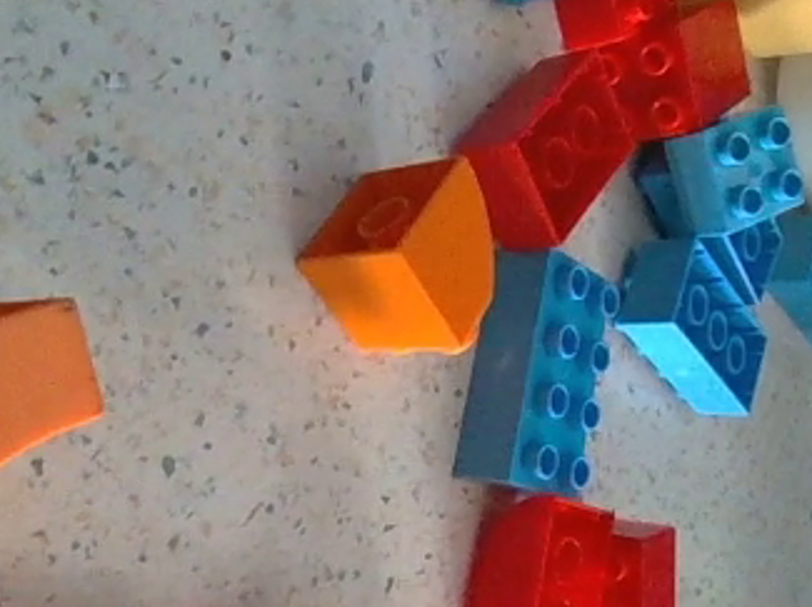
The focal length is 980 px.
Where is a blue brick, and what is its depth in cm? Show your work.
Pixel: (530, 413)
Endpoints: (518, 485), (562, 254)
Size in pixels = sqrt((562 - 518)^2 + (485 - 254)^2) = 235 px
True size ≈ 6.2 cm
Depth = focal length * true size / size in pixels = 980 * 6.2 / 235 = 25.9 cm
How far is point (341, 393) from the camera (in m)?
0.229
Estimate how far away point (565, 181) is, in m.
0.253
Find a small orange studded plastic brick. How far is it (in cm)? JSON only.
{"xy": [398, 263], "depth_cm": 19.9}
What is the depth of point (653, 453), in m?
0.336
